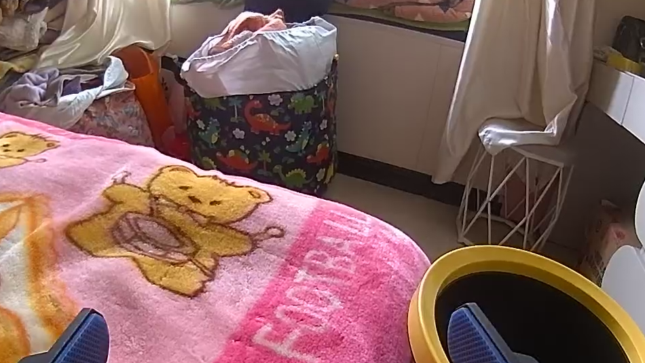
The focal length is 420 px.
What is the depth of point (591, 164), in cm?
118.3
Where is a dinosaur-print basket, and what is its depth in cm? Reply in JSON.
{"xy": [267, 137], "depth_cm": 130.2}
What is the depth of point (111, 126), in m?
1.408
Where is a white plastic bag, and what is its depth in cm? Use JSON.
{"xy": [294, 58], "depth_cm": 120.4}
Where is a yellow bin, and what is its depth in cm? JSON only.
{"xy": [546, 309], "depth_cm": 38.4}
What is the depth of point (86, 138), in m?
0.654
